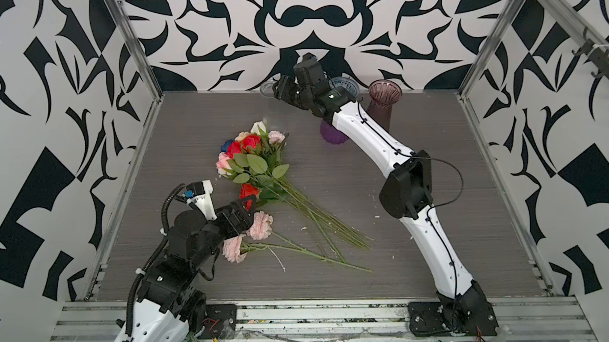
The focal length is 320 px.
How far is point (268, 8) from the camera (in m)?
1.024
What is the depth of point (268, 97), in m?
0.956
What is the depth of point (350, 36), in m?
1.111
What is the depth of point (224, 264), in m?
0.828
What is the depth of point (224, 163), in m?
0.948
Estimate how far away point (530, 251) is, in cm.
91.1
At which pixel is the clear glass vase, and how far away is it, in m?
(266, 89), 0.934 m
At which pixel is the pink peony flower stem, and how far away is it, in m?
(260, 234), 0.863 m
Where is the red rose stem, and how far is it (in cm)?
(247, 190), 92.8 cm
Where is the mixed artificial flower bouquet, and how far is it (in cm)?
(286, 218), 91.8 cm
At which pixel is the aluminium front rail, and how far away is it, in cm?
(74, 324), 77.0 cm
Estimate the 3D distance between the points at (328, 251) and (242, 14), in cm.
76.2
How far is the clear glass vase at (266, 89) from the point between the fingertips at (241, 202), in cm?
32.5
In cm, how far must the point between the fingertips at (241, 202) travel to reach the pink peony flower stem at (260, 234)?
12.5
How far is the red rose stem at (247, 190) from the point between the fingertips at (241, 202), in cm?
12.8
